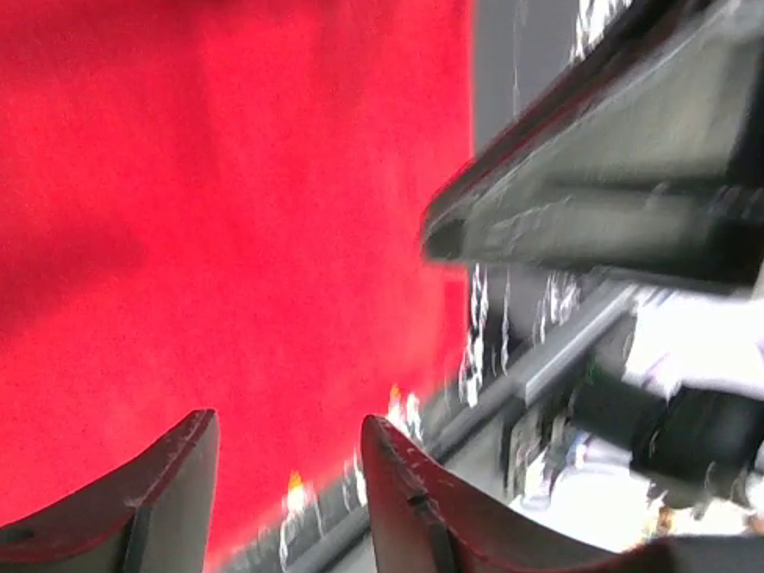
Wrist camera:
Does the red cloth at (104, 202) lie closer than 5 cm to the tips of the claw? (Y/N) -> N.
